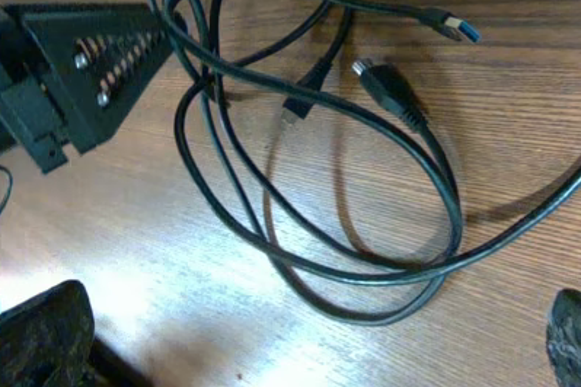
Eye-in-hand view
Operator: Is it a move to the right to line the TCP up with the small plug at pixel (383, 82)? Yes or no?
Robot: Yes.
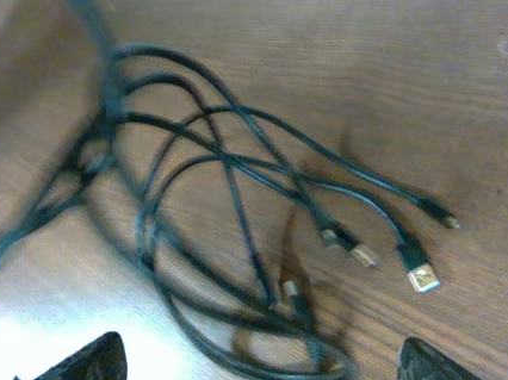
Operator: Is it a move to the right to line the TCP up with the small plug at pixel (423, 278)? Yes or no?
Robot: Yes.
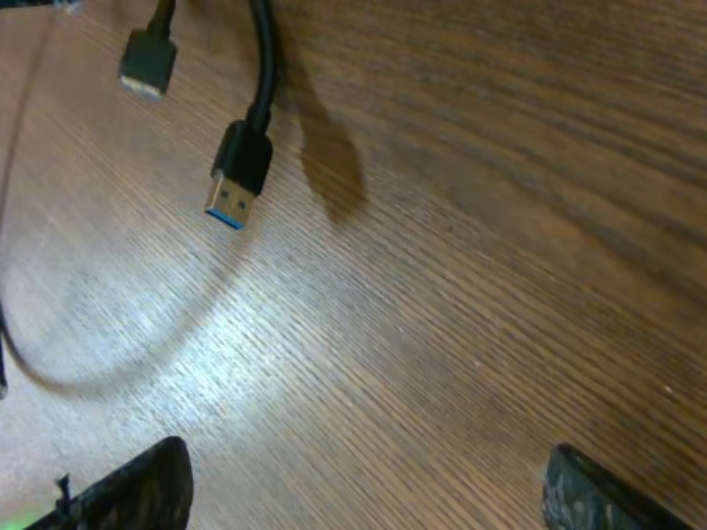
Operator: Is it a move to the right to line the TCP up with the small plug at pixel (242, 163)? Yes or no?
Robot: No.
